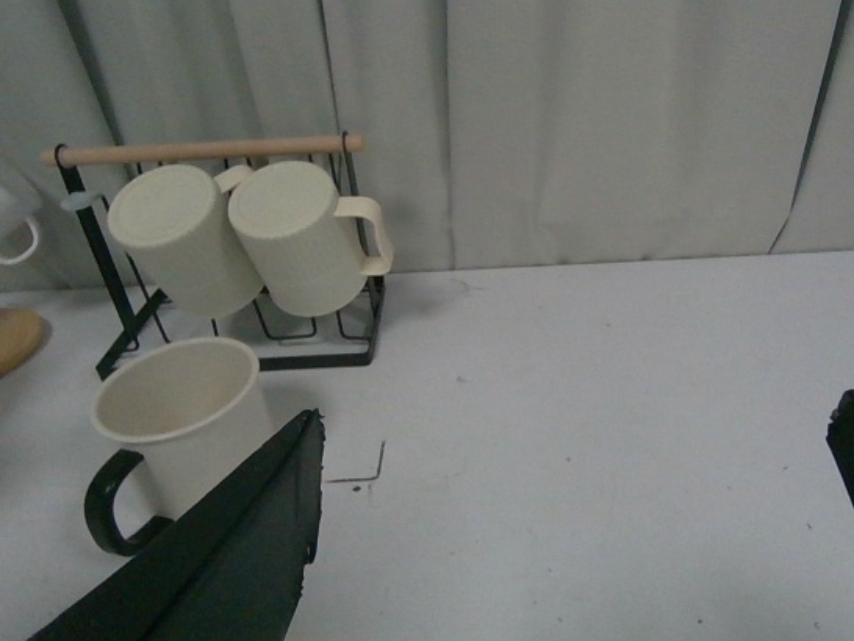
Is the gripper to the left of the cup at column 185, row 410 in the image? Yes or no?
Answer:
No.
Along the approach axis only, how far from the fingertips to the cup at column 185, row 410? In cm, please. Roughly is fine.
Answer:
Looks like 24 centimeters.
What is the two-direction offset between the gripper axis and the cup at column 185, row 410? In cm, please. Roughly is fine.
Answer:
Shift 23 centimeters left and 23 centimeters down.
